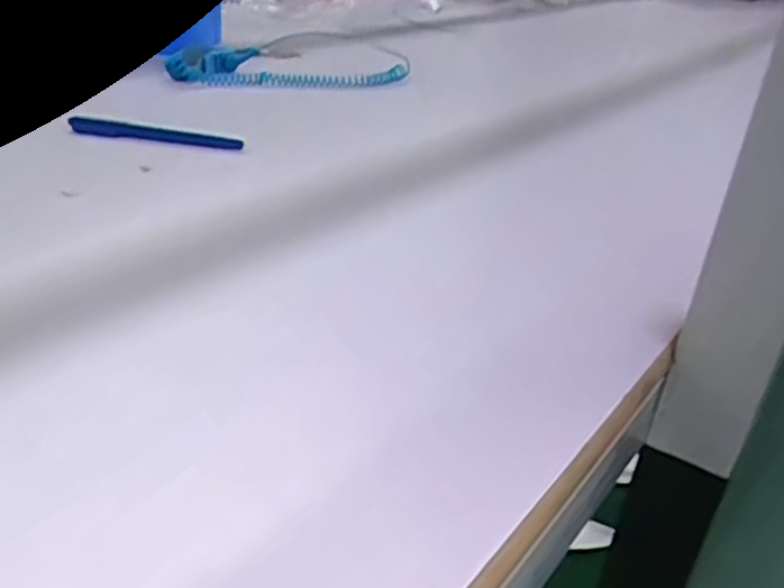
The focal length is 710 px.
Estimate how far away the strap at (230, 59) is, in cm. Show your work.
Edge pixels: (165, 65), (409, 70)
True size parallel to the image plane ≈ 26.5 cm
Apparent size = √((409 - 165)² + (70 - 65)²) = 244 px
Distance from the camera = focal length · true size / apparent size = 710 · 26.5 / 244 = 77.1 cm
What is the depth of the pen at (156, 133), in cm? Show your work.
Edge pixels: (67, 123), (243, 146)
True size parallel to the image plane ≈ 13.7 cm
Apparent size = √((243 - 67)² + (146 - 123)²) = 177 px
Distance from the camera = focal length · true size / apparent size = 710 · 13.7 / 177 = 55.0 cm
